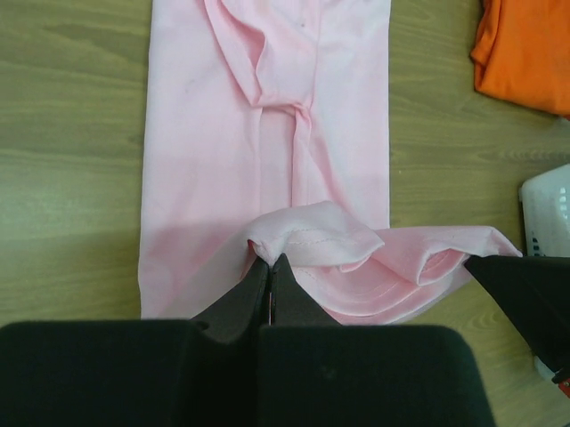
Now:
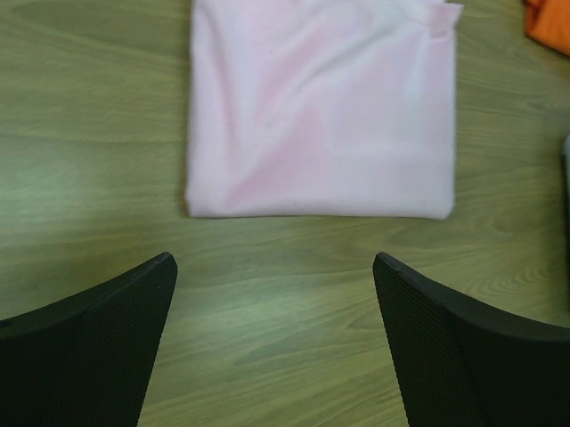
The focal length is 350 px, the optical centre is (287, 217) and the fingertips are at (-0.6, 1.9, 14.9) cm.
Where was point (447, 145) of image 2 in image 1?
[384, 208]
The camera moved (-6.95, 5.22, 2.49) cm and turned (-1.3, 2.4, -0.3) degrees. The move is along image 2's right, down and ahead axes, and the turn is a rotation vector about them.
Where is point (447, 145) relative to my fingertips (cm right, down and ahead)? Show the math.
In image 1: (384, 208)
Lens distortion: small
With the camera's turn undone = (384, 208) rotated by (1.3, -2.4, 0.3) degrees = (369, 201)
Shift in x = 369 − 447 = -78 px
Pixels from centre = 369 − 287 = 82 px
Depth = (focal length × move right − pixels from centre × move ahead) ÷ shift = (350 × (-6.95) − 82 × 2.49) ÷ (-78) = (-2432.5 − 204.18) ÷ (-78) = -2636.68 ÷ (-78) = 33.8 cm
Right of the camera ≈ 15.6 cm
Down from the camera ≈ -7.0 cm
From the fingertips = (right, down, depth) − fingertips = (15.6, -7.0, 33.8) − (-0.6, 1.9, 14.9) = (16.2, -8.9, 18.9) cm
Would closing now pinch that exact spot? no
